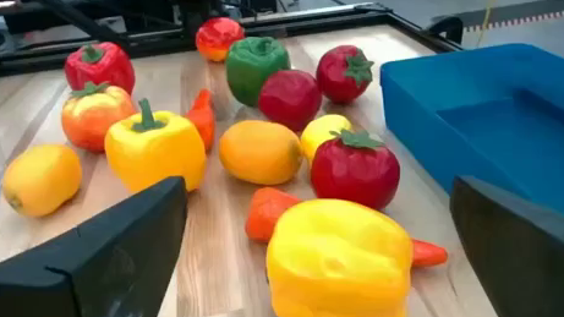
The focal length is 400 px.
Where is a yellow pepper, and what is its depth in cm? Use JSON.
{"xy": [339, 251], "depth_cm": 20.6}
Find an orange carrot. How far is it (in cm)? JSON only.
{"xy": [431, 255], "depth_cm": 26.3}
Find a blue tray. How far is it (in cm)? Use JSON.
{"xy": [507, 116], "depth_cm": 43.8}
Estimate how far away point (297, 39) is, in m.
0.738
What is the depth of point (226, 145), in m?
0.354
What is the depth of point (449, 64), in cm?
44.3
